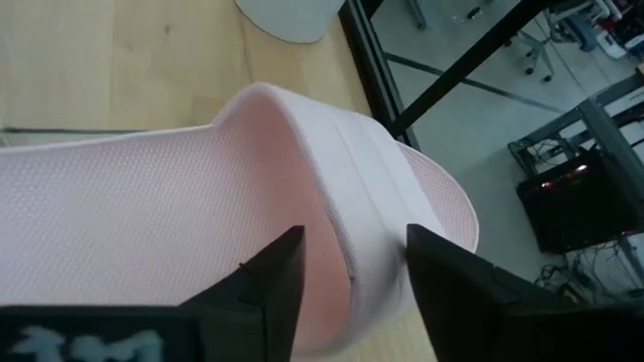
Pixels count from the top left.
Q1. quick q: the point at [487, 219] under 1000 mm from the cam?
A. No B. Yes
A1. A. No

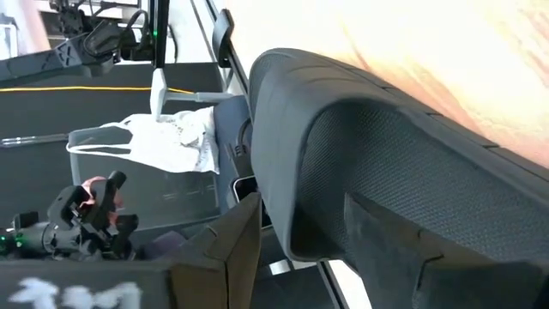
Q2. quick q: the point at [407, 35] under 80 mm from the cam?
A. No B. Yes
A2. A. No

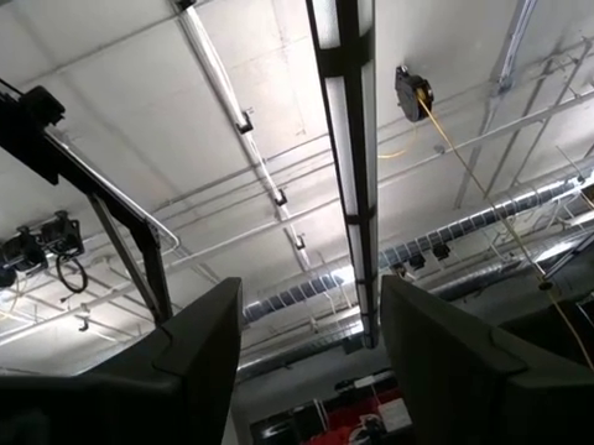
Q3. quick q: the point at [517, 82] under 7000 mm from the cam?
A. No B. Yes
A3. B. Yes

